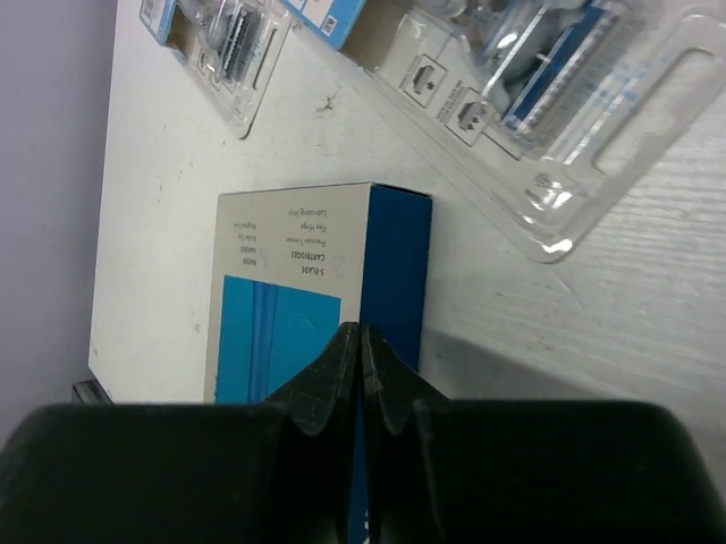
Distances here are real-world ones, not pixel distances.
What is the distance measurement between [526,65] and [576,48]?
14 mm

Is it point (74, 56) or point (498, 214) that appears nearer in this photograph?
point (498, 214)

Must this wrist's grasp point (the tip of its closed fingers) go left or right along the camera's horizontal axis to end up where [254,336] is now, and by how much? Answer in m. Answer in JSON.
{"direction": "left", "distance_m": 0.044}

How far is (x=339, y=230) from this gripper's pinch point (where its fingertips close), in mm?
34

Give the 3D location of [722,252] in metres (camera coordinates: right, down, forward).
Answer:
(0.087, -0.004, 0.106)

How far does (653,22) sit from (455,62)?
0.062 meters

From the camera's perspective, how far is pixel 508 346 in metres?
0.145

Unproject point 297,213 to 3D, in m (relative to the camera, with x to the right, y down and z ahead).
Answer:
(-0.025, -0.022, 0.175)

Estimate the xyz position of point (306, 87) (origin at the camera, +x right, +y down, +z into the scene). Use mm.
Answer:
(-28, -94, 228)

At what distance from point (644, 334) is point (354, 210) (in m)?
0.093

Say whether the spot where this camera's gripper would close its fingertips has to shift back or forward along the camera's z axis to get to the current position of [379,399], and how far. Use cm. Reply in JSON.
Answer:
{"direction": "back", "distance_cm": 6.7}

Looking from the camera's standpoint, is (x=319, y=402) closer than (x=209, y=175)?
Yes

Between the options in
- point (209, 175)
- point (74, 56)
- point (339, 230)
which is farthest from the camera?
point (74, 56)

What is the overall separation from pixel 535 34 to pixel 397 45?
0.065 m

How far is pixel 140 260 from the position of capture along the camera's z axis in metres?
0.409

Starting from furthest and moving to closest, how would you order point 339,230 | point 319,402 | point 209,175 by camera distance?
1. point 209,175
2. point 339,230
3. point 319,402

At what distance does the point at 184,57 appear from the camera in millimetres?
334

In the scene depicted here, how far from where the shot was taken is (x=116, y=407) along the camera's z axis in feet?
0.112

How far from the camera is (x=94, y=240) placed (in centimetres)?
55.7

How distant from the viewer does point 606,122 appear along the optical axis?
12.3cm

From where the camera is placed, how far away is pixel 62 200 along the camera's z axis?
52.5 centimetres

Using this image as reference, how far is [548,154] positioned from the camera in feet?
0.443

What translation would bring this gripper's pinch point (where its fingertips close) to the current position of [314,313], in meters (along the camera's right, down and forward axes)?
(-0.014, -0.003, 0.017)

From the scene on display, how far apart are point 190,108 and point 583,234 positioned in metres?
0.305

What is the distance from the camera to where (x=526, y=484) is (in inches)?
1.17

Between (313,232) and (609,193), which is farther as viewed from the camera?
(313,232)

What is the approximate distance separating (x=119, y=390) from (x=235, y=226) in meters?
0.332
